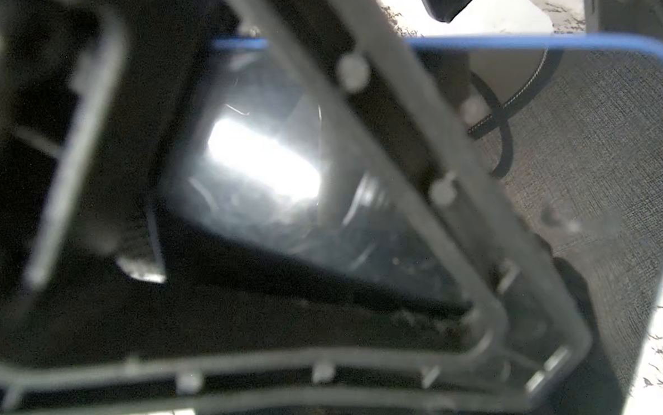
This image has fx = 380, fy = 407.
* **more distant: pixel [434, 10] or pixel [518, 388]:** Pixel [434, 10].
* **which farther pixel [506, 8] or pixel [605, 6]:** Pixel [506, 8].
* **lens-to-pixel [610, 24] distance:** 5 in.
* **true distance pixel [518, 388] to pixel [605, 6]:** 5 in.
